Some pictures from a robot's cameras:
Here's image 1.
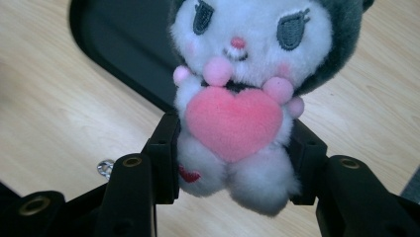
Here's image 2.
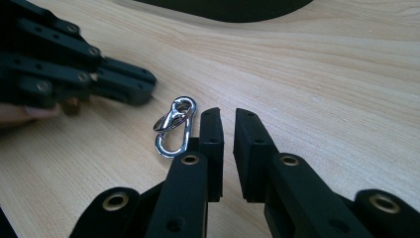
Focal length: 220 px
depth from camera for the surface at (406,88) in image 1 The depth is 307 mm.
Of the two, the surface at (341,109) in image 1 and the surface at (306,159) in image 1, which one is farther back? The surface at (341,109) in image 1 lies farther out.
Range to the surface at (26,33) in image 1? Depth: 330 mm.
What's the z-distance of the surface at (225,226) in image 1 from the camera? Estimated at 308 mm.
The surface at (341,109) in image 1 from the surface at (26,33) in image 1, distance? approx 489 mm
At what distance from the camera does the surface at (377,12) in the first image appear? Its depth is about 313 mm.
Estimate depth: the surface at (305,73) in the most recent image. Looks like 155 mm.
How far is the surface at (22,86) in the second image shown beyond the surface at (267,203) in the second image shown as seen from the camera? Approximately 40 mm.
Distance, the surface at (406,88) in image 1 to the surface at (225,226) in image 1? 328 mm or so.
